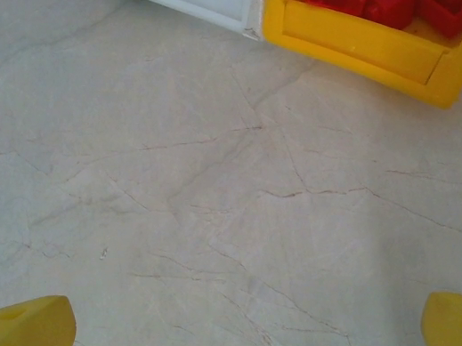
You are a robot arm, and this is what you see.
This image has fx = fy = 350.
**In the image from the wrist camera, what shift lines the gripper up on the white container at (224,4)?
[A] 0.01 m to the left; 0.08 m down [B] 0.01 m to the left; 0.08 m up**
B

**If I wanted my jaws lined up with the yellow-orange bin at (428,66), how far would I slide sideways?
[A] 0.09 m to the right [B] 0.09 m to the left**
A

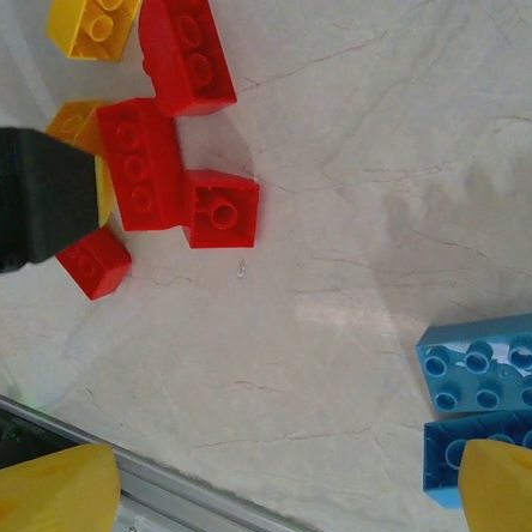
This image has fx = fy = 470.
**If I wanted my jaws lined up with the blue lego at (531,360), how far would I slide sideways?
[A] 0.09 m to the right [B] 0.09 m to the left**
A

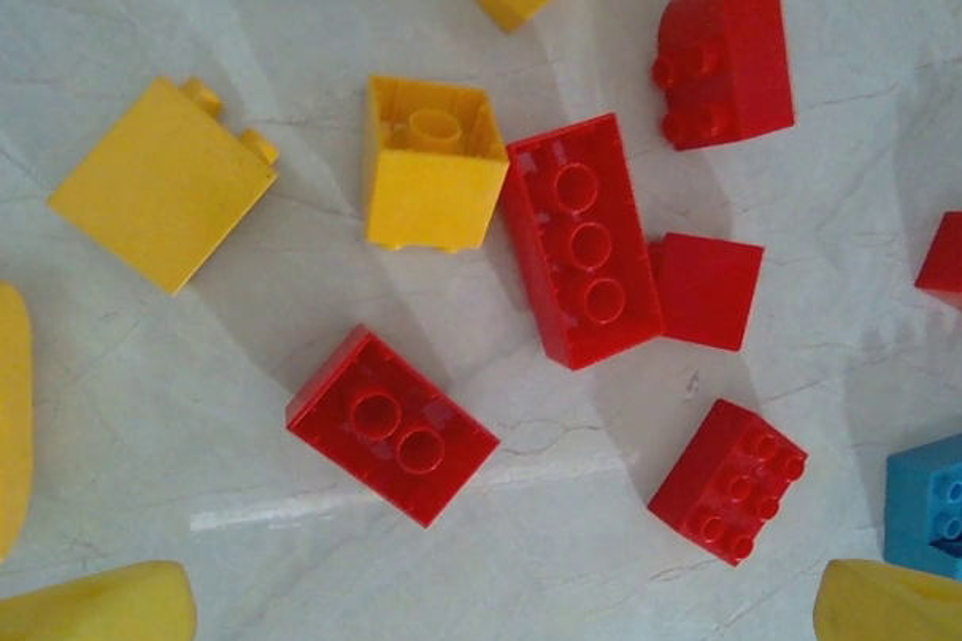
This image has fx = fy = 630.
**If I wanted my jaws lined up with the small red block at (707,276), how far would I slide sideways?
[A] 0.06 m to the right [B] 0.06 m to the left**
A

